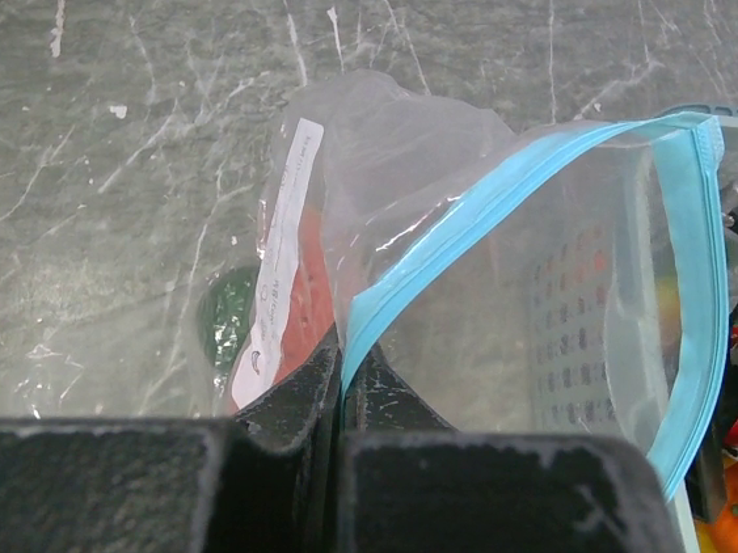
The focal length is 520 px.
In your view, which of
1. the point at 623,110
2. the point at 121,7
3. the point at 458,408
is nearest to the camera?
the point at 458,408

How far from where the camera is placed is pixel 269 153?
41.0cm

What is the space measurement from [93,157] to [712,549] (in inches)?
18.66

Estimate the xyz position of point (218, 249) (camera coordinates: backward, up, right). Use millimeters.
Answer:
(-379, 20, -111)

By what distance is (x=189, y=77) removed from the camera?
1.357 ft

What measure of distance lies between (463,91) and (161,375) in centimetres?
35.4

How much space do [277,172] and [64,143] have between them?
15.5 cm

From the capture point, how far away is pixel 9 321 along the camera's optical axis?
0.334 m

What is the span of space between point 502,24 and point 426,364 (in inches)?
13.98

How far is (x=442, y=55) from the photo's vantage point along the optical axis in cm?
48.0

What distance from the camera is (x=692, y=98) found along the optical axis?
545mm

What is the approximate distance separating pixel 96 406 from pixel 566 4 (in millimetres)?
579

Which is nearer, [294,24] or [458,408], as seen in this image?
[458,408]

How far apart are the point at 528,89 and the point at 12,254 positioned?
454 millimetres

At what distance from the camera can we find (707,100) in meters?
0.550

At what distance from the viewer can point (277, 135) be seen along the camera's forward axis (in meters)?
0.413

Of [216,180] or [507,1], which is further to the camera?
[507,1]

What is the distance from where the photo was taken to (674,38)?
567 millimetres

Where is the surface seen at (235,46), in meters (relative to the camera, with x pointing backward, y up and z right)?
(-0.432, 0.195, -0.113)

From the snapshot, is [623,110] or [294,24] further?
[623,110]

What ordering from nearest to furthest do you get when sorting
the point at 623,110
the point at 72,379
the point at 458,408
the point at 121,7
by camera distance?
the point at 72,379 → the point at 458,408 → the point at 121,7 → the point at 623,110

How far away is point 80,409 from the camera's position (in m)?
0.329

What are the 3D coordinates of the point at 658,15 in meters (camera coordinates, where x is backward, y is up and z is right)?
(-0.572, 0.297, 0.329)
